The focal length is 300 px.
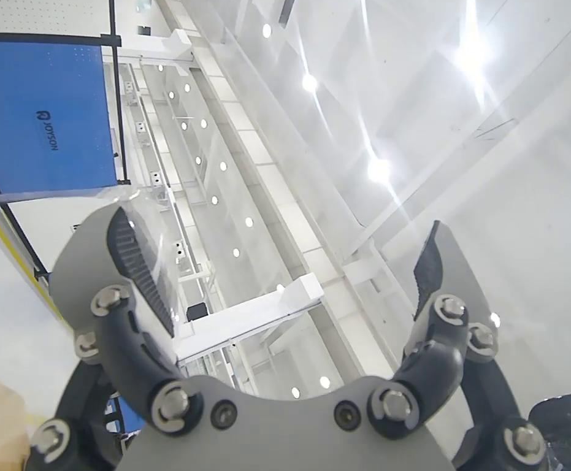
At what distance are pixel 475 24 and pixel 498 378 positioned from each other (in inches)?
166.34

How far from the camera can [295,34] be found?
4.796 metres

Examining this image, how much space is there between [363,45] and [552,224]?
3.292m

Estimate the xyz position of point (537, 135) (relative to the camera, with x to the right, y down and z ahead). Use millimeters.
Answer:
(2574, -1012, 2782)

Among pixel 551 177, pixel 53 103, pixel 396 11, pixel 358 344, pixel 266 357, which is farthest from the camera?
pixel 266 357

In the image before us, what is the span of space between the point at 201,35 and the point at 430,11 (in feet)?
17.725

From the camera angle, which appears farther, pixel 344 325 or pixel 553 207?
pixel 344 325

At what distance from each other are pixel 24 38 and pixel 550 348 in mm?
5382

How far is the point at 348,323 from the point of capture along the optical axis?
5355 millimetres

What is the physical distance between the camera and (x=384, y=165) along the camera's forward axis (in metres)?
4.363

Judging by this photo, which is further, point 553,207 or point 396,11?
point 396,11

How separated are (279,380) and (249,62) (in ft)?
22.577

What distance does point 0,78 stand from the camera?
1701 mm

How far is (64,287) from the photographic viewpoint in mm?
82

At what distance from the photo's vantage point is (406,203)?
4306mm

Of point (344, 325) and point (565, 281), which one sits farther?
point (344, 325)

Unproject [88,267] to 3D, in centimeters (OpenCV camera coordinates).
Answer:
(-5.7, 0.9, 8.4)

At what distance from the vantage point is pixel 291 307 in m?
5.970

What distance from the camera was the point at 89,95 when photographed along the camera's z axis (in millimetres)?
2063

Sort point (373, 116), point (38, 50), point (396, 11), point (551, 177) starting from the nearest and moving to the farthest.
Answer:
point (38, 50) < point (551, 177) < point (396, 11) < point (373, 116)

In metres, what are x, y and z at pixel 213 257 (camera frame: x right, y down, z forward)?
(-1.704, 0.532, 7.078)

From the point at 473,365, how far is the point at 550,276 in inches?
160.47

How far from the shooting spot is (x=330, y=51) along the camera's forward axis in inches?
172.84
